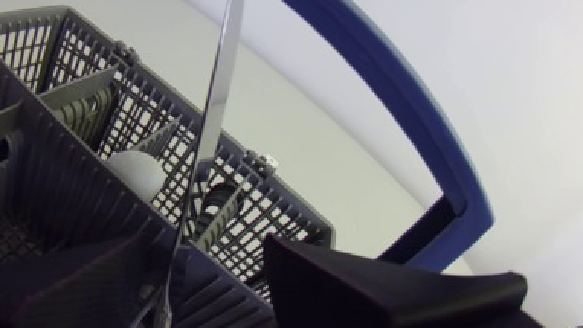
Operator: Find the distance between the point at (260, 96) and the point at (19, 37). Report lengths in cm. A rough figure will do.
Robot: 40 centimetres.
Operator: How much distance separates the camera from the point at (11, 211) (cm)? A rough figure will do.
Robot: 15 centimetres.
Operator: checking depth order, the point at (19, 37) or the point at (473, 75) nearer the camera?
Robot: The point at (19, 37).
